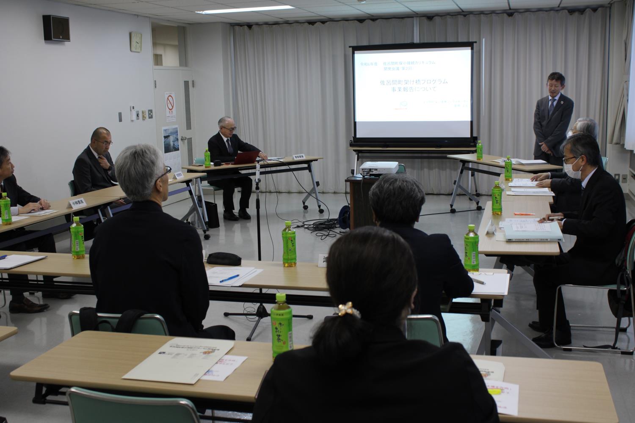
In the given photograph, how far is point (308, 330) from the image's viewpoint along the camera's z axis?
371 cm

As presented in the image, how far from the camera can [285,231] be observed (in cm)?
303

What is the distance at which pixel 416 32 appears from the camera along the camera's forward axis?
8203 mm

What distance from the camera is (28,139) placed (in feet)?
20.0

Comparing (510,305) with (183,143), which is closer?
(510,305)

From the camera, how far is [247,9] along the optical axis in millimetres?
7410

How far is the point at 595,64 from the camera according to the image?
7.67 m

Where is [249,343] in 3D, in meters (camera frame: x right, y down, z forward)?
(-0.23, 0.45, 1.99)

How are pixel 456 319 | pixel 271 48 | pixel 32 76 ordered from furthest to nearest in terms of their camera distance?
pixel 271 48, pixel 32 76, pixel 456 319

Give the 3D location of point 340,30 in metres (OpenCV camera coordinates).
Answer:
(0.34, -2.68, 8.56)

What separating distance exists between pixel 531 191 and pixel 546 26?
416 cm

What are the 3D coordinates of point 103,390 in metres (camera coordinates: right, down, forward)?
(-0.65, 0.55, 1.77)

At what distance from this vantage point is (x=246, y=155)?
22.2 ft

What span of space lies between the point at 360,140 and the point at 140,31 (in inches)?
133

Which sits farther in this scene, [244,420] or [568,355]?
[568,355]

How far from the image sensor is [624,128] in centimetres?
733

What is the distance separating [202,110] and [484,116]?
4.26m

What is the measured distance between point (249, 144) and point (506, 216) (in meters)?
5.16

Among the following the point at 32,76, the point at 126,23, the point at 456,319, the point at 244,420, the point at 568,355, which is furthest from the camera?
the point at 126,23

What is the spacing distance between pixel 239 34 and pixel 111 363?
7.89 metres

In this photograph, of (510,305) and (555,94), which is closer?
(510,305)

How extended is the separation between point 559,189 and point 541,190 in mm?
143

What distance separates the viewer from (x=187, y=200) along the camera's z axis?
8914mm
